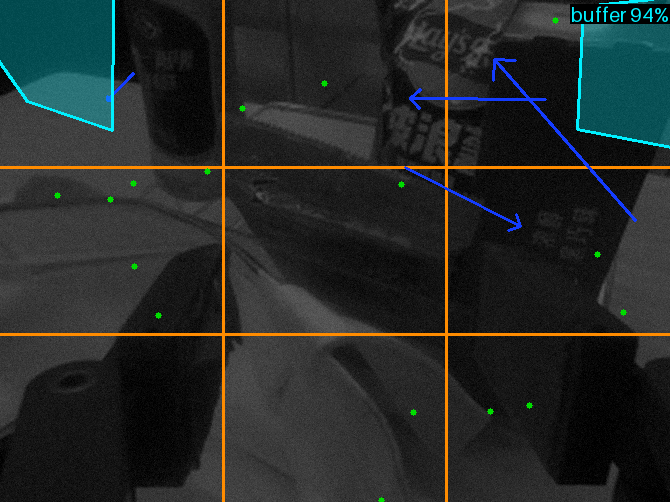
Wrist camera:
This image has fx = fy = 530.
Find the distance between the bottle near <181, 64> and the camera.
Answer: 0.242 m
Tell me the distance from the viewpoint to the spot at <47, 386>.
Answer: 0.063 m
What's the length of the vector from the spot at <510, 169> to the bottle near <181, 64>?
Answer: 0.154 m
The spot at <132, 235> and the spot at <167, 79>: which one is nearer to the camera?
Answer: the spot at <132, 235>
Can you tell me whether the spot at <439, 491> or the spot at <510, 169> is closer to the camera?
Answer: the spot at <510, 169>
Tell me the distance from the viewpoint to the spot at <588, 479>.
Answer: 0.080 m
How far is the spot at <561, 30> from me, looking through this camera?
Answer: 0.166 m
